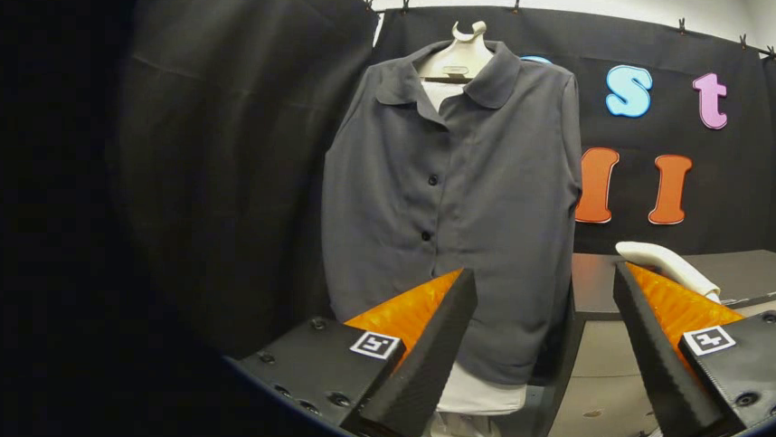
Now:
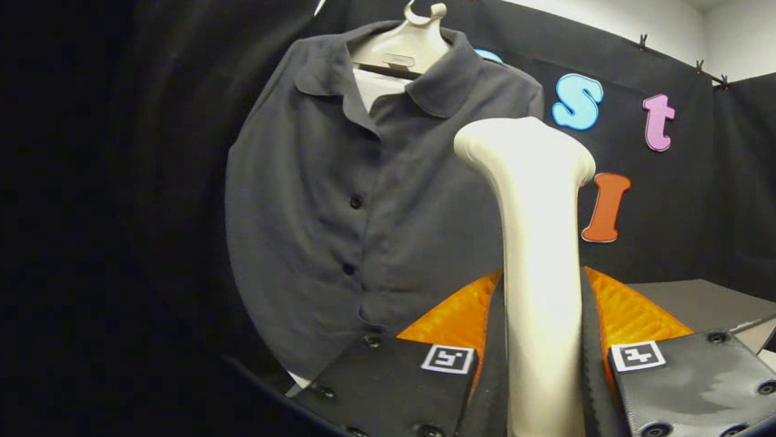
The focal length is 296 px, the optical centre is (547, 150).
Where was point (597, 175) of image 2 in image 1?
[656, 158]
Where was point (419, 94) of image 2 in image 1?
[474, 93]
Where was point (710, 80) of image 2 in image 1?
[757, 53]
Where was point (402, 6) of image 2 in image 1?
[450, 28]
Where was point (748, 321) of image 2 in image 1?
out of view
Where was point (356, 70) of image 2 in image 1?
[424, 82]
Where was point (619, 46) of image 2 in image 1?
[661, 33]
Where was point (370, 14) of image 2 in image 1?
[425, 37]
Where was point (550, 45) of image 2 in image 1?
[593, 42]
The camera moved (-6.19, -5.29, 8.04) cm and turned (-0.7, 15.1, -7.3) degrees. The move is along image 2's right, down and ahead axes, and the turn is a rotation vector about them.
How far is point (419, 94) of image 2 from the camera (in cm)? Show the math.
Match in image 1: (474, 93)
Lens distortion: too large to triangulate
Depth: about 32.4 cm
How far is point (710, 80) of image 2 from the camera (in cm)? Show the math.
Match in image 1: (757, 53)
Lens distortion: too large to triangulate
Depth: about 154.0 cm
